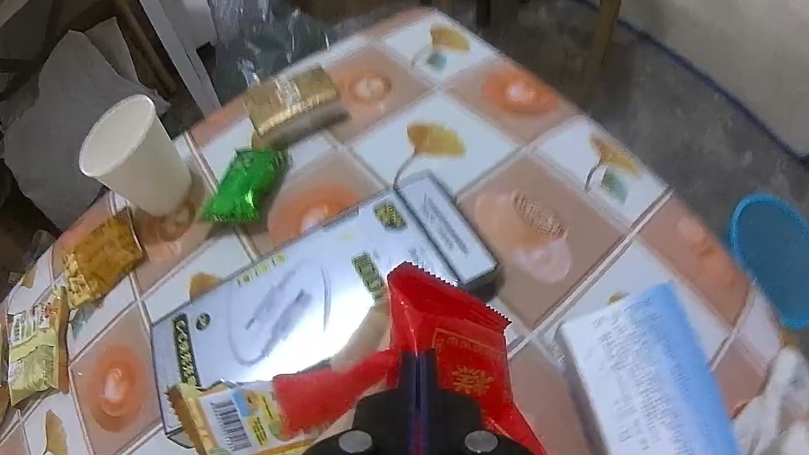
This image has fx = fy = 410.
**Which way would a fan aimed from the green wrapper @ (244, 185) at the red snack wrapper @ (444, 325) push the air, left or right as seen by the camera?
(1) right
(2) left**
(1)

**If the red snack wrapper @ (444, 325) were exchanged with the green wrapper @ (244, 185), would the red snack wrapper @ (444, 325) have to travel leftward in the camera's view?
(1) yes
(2) no**
(1)

**With two side-by-side cameras at this spot, which would have the smaller pixel offset between views: the red snack wrapper @ (444, 325) or the green wrapper @ (244, 185)?
(1) the green wrapper
(2) the red snack wrapper**
(1)

